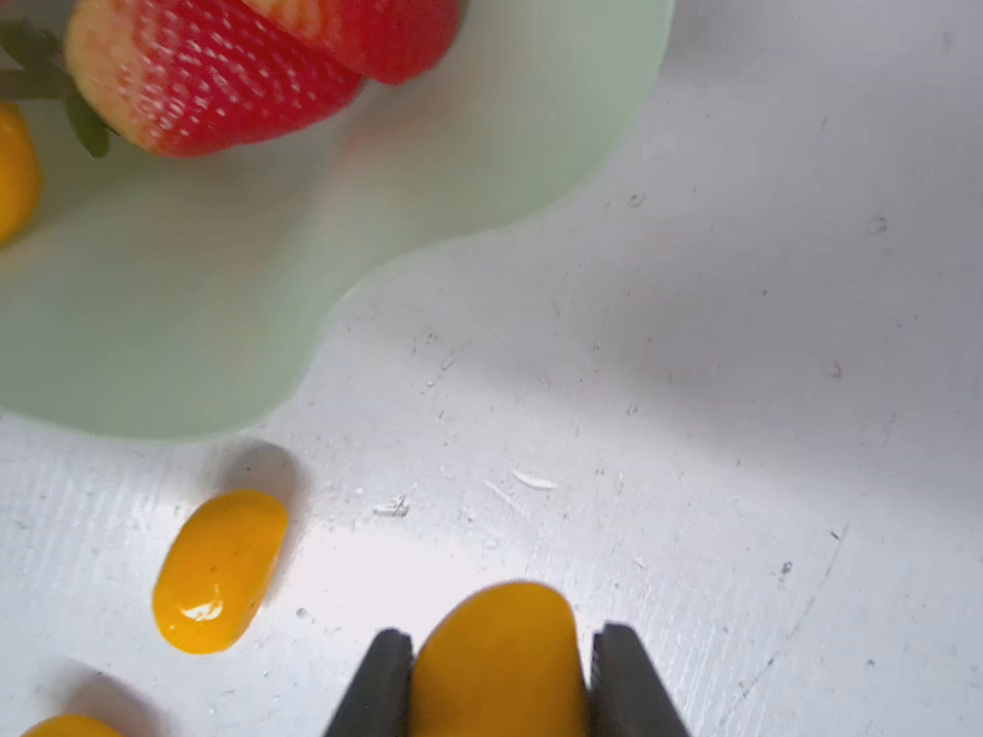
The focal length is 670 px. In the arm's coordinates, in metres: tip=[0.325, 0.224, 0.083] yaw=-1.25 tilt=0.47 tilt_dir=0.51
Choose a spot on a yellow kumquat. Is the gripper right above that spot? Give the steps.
Yellow kumquat: pixel (497, 736)
Spot straight below the gripper: (471, 663)
Offset right in the image ≈ 0.004 m
Offset up in the image ≈ 0.001 m
Image right, in the arm's axes = (cos(yaw), sin(yaw)) = (cos(-1.25), sin(-1.25)) = (0.315, -0.949)
Image up, in the arm's axes = (-sin(yaw), cos(yaw)) = (0.949, 0.315)
Move = offset right × image right + offset up × image up = 0.004 × (0.315, -0.949) + 0.001 × (0.949, 0.315) = (0.002, -0.003) m
New position = tip + move = (0.325, 0.224) + (0.002, -0.003) = (0.327, 0.221) m
Distance to move = √(0.002² + (-0.003)²) = 0.004 m
Lined up (within 0.02 m)? 0.004 < 0.02, so yes
